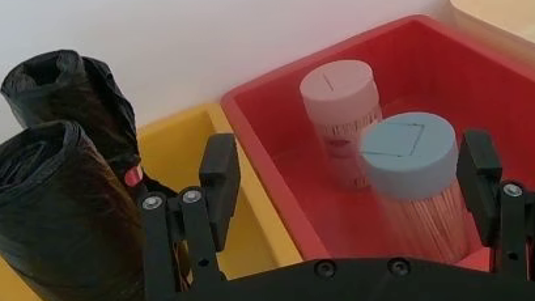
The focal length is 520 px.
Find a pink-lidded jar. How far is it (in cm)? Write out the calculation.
Location: (339, 90)
Opposite edges: (331, 63), (364, 186)
Span in pixels = sqrt((364 - 331)**2 + (186 - 63)**2) = 127 px
Real span ~ 9.1 cm
Depth = focal length * real span / span in pixels = 520 * 9.1 / 127 = 37.3 cm
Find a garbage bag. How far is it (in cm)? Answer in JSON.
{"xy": [51, 207], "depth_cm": 17.3}
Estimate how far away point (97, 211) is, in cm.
18.9
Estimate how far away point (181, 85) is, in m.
0.374
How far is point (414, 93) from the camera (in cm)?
45.5
